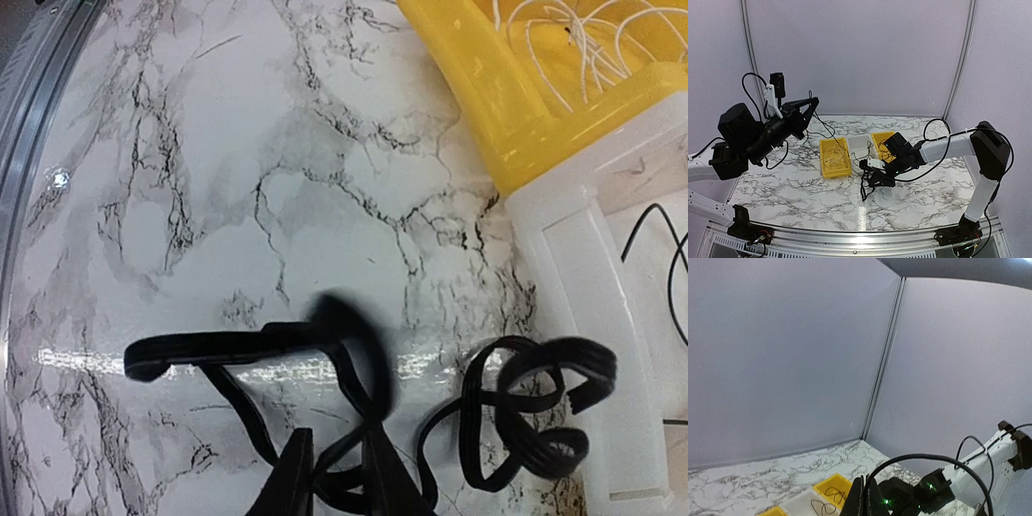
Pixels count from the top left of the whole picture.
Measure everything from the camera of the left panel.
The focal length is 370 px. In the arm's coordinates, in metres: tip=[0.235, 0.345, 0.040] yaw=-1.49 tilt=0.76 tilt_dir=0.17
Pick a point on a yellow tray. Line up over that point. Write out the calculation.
Yellow tray: at (505, 119)
Going straight down, the gripper lands at: (345, 427)
Offset right in the image: about 0.058 m
Offset up in the image: about 0.097 m
Image right, in the arm's axes = (cos(yaw), sin(yaw)) = (cos(-1.49), sin(-1.49)) = (0.081, -0.997)
Image up, in the arm's axes = (-sin(yaw), cos(yaw)) = (0.997, 0.081)
Move = offset right * image right + offset up * image up = 0.058 * (0.081, -0.997) + 0.097 * (0.997, 0.081) = (0.101, -0.050) m
New position = tip + move = (0.235, 0.345) + (0.101, -0.050) = (0.336, 0.295) m
Length of the move = sqrt(0.101^2 + (-0.050)^2) = 0.113 m
Lined up to begin with (within 0.02 m)? 0.113 >= 0.02, so no
